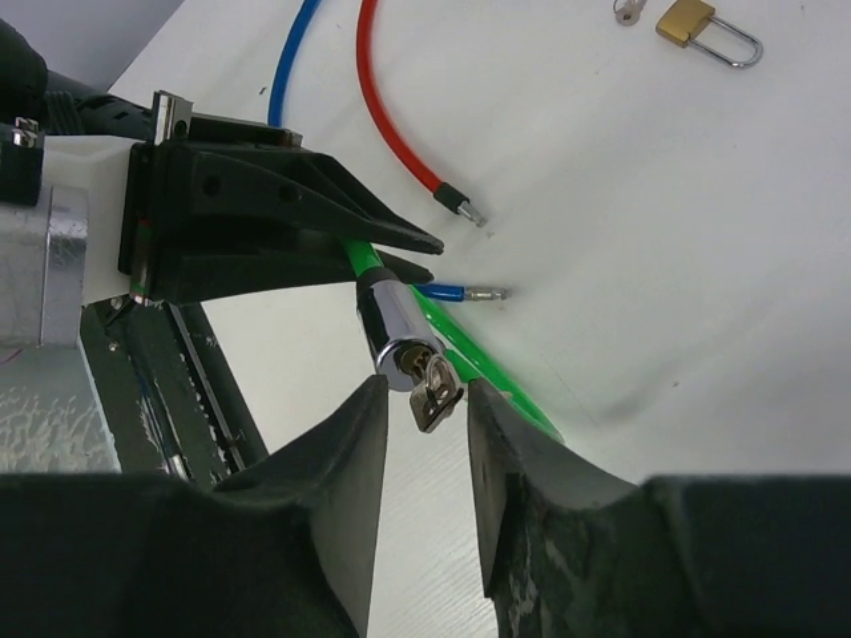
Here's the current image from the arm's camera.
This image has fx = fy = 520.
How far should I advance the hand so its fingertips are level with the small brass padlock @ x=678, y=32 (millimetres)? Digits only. 314
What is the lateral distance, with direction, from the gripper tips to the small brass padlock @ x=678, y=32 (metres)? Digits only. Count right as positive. 0.176
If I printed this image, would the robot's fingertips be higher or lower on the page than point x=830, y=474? higher
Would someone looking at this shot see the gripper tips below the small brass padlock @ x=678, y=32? yes
